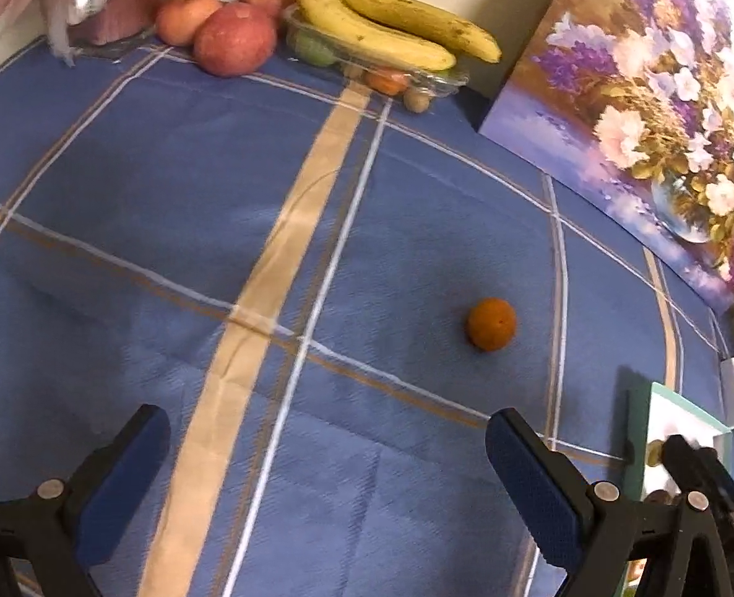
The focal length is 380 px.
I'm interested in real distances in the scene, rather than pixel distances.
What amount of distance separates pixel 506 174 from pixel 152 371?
0.354 m

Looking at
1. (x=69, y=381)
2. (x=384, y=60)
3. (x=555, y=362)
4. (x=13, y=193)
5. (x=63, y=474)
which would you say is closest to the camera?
(x=63, y=474)

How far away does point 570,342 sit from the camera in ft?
0.954

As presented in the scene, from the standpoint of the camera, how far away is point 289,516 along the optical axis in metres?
0.173

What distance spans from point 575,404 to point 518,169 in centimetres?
24.2

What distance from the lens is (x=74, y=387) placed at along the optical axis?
0.156 metres

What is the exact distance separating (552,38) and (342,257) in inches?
12.14

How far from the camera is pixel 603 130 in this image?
0.333 m

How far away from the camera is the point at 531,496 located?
8.0 cm

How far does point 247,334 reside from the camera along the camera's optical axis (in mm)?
204

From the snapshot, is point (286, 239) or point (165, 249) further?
point (286, 239)

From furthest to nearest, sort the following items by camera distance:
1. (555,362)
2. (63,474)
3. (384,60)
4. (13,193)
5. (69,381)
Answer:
(384,60) → (555,362) → (13,193) → (69,381) → (63,474)

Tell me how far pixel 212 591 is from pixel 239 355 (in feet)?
0.440

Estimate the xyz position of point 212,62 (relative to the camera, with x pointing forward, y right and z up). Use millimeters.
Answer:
(267, -130, 210)

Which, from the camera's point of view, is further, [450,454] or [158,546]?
[450,454]

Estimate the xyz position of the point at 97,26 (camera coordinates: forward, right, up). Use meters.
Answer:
(0.224, -0.249, 0.265)

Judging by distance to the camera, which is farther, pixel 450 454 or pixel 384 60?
pixel 384 60

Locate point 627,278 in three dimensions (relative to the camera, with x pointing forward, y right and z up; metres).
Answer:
(0.367, 0.306, 0.022)

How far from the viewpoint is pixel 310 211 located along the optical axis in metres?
0.253

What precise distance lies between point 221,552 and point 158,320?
0.132m

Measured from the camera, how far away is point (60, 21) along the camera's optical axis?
17.4 cm

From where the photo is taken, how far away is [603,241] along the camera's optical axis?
1.239 feet

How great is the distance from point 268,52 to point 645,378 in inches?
19.34
